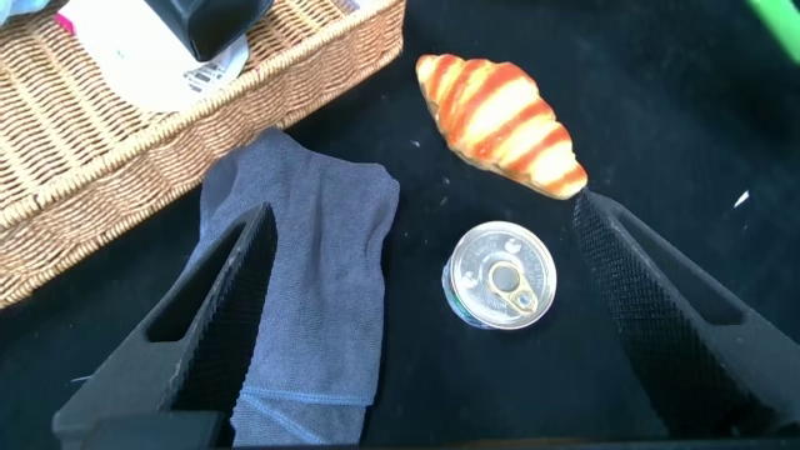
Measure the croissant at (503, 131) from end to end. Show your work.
True span ≈ 12.4 cm
Edge pixels: (453, 55), (544, 194)
Span in the image = sqrt((544 - 453)^2 + (194 - 55)^2) = 166 px
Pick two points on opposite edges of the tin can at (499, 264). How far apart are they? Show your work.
True span ≈ 6.6 cm
Edge pixels: (499, 221), (499, 328)
Span in the image = 328 - 221 = 107 px
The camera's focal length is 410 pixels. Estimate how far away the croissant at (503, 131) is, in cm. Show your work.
Distance = focal length * true span / span in the image = 410 * 12.4 / 166 = 30.6 cm
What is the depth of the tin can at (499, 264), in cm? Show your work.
Distance = focal length * true span / span in the image = 410 * 6.6 / 107 = 25.3 cm
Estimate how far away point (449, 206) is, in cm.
29.5
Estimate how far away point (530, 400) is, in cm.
25.6
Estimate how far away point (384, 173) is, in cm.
28.2
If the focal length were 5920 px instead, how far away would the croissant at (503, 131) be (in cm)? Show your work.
Distance = focal length * true span / span in the image = 5920 * 12.4 / 166 = 442.2 cm
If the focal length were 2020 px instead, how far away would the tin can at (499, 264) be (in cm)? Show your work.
Distance = focal length * true span / span in the image = 2020 * 6.6 / 107 = 124.6 cm
